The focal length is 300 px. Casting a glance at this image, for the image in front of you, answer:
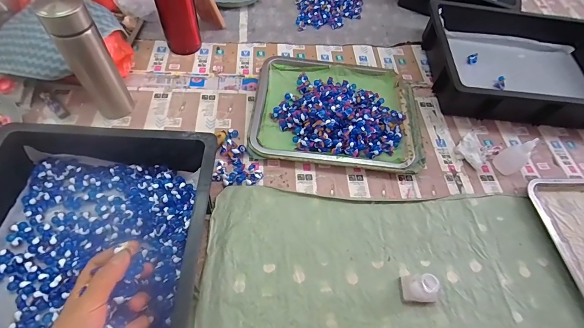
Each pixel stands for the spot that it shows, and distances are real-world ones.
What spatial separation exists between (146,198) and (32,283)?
0.17 m

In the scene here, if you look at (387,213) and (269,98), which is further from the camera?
(269,98)

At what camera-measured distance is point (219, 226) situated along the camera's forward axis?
0.49 m

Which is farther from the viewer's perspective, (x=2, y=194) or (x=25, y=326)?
(x=2, y=194)

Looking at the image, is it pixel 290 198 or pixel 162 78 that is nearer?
pixel 290 198

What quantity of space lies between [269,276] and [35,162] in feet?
1.34

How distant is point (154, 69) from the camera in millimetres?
656

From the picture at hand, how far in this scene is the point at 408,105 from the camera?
2.065 feet

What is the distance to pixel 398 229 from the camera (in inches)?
19.99

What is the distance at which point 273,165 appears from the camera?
0.56 m

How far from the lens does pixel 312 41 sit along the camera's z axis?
75.8cm

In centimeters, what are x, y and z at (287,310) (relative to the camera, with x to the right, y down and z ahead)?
(-0.6, 20.8, 42.9)

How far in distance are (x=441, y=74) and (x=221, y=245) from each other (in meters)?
0.57

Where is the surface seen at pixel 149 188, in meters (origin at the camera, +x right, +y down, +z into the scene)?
(-0.231, 0.040, 0.490)

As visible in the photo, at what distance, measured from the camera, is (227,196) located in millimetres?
512

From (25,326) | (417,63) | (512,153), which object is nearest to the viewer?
(25,326)

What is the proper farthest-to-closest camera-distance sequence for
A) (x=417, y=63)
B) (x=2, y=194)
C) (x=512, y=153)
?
(x=417, y=63)
(x=512, y=153)
(x=2, y=194)

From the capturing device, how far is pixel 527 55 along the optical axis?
745 millimetres

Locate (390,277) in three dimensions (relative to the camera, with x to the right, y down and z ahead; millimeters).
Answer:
(152, 175, 466)

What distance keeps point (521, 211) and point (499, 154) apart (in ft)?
0.36

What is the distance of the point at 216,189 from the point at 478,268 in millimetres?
446

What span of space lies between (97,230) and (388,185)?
47.9 centimetres

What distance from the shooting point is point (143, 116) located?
588 mm
